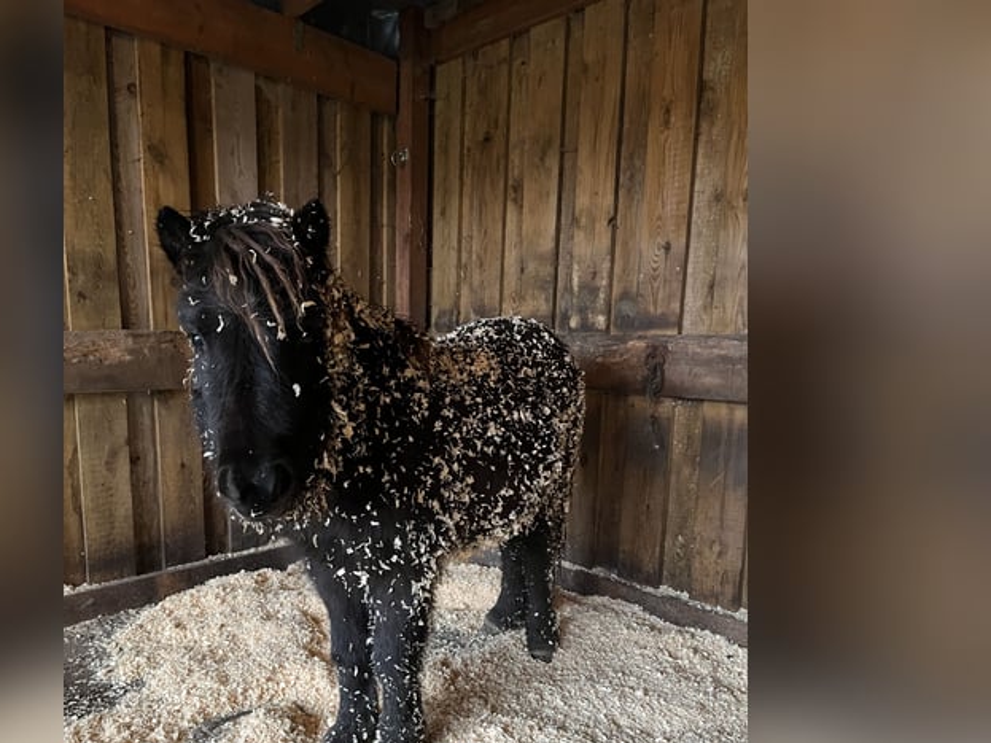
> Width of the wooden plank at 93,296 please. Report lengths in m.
Probably around 0.12 meters.
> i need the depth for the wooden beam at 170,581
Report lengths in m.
About 2.17 meters from the camera.
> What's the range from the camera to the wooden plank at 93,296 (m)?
The depth is 1.99 meters.
